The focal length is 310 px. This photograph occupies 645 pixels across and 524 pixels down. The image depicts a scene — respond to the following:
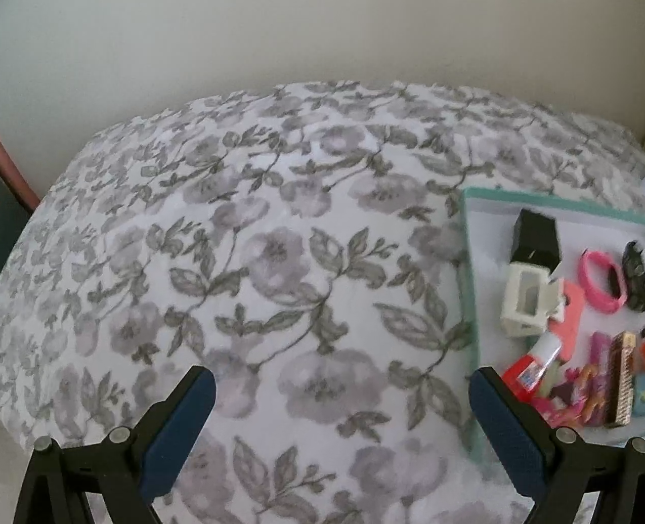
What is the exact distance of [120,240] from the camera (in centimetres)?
34.5

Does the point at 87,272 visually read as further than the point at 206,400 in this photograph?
Yes

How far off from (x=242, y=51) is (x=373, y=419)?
62.0 centimetres

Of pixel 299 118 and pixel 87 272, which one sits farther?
pixel 299 118

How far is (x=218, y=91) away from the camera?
555mm

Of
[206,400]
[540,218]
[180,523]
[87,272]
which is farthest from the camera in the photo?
[87,272]

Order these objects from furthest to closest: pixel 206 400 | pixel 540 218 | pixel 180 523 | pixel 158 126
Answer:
pixel 158 126 → pixel 540 218 → pixel 180 523 → pixel 206 400

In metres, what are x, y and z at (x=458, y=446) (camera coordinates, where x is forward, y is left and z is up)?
(0.172, -0.092, -0.126)

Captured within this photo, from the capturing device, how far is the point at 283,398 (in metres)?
0.213

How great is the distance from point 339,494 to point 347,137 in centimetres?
36.0

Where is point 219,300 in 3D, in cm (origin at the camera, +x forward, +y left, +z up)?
(27.0, 9.4, -3.4)

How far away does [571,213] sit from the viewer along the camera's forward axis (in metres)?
0.242

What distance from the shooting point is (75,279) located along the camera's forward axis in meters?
0.328

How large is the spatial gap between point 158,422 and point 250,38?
2.008 ft

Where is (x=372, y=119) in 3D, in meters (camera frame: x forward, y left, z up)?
(0.390, -0.065, 0.196)

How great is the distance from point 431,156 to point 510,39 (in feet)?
1.046

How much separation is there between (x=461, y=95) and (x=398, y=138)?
0.184 meters

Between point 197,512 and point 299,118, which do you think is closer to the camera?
point 197,512

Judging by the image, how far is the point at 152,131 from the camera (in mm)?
518

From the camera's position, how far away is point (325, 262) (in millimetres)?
274

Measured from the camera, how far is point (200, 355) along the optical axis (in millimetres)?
242

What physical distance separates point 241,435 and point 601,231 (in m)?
0.403

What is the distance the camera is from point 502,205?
0.261 metres
